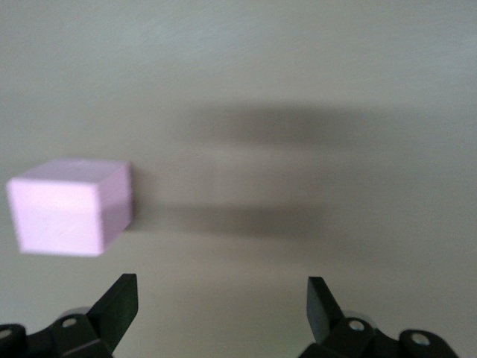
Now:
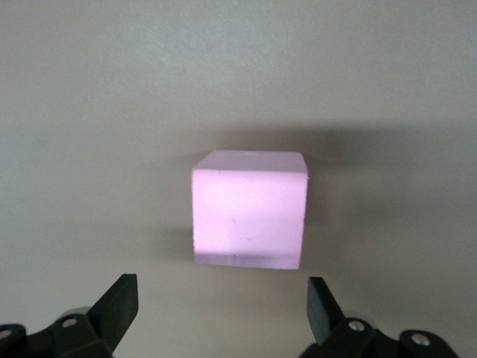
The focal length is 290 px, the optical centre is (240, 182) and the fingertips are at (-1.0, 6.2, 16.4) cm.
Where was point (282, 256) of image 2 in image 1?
[86, 244]
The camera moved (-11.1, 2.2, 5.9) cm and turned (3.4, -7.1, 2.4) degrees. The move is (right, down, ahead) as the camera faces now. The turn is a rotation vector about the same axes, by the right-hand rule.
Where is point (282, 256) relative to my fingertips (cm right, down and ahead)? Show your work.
Match in image 1: (86, 244)
Lens distortion: small
With the camera's turn undone = (86, 244) rotated by (-3.4, 7.1, -2.4) degrees = (130, 264)
Disparity in x = 130 − 282 = -152 px
Pixels from centre = 130 − 240 = -110 px
Depth = (focal length × move right − pixels from centre × move ahead) / disparity = (290 × (-11.1) − (-110) × 5.9) / (-152) = (-3219 − (-649)) / (-152) = -2570 / (-152) = 16.9 cm
Right of the camera = (x − centre x) × depth / focal length = (282 − 240) × 16.9 / 290 = 2.4 cm
Down from the camera = (y − centre y) × depth / focal length = (256 − 182) × 16.9 / 290 = 4.3 cm
From the fingertips = (right, down, depth) − fingertips = (2.4, 4.3, 16.9) − (-1.0, 6.2, 16.4) = (3.4, -1.9, 0.5) cm
Is that point where the fingertips would close? maybe
